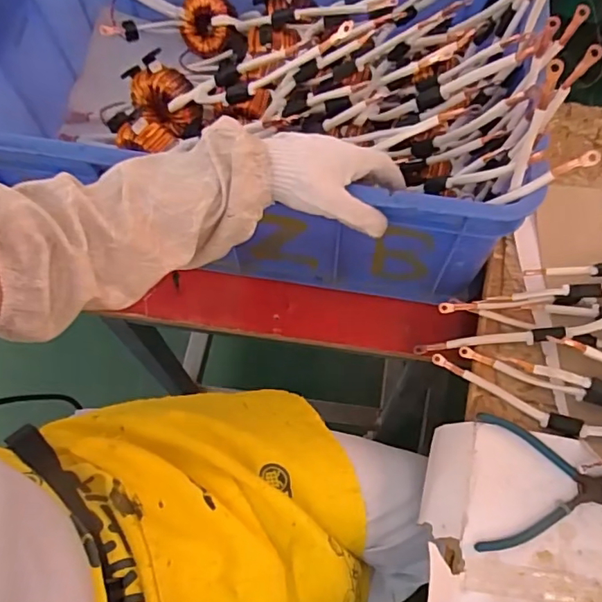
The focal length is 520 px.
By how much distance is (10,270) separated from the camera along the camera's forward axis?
36.4cm

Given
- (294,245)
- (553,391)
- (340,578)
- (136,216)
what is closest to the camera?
(136,216)

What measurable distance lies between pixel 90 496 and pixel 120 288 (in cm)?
16.4

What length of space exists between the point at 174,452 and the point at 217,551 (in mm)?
93

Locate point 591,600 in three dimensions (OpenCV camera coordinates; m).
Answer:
(0.258, 0.267, 0.419)

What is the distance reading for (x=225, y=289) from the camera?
0.65 metres

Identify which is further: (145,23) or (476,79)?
(145,23)

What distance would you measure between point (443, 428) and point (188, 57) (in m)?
0.60

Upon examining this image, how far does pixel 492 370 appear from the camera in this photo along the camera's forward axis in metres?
0.54

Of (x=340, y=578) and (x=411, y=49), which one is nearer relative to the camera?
(x=340, y=578)

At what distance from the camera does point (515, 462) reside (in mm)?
474

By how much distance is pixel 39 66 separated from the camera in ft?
2.35

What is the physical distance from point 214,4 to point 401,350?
1.667 ft

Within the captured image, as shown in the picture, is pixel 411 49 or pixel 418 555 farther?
pixel 411 49

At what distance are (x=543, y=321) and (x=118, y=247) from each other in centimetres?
43.9

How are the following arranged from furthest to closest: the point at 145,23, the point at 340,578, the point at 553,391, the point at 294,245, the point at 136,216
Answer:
the point at 145,23
the point at 294,245
the point at 553,391
the point at 340,578
the point at 136,216

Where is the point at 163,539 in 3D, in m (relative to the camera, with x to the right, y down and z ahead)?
(-0.103, 0.183, 0.387)

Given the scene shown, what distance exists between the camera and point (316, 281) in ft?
2.13

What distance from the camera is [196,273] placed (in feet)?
2.16

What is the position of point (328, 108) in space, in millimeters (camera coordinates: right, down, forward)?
(35, -217, 625)

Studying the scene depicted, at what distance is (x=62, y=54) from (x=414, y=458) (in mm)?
696

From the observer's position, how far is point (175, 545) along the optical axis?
39.4cm

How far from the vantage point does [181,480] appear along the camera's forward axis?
0.43 meters
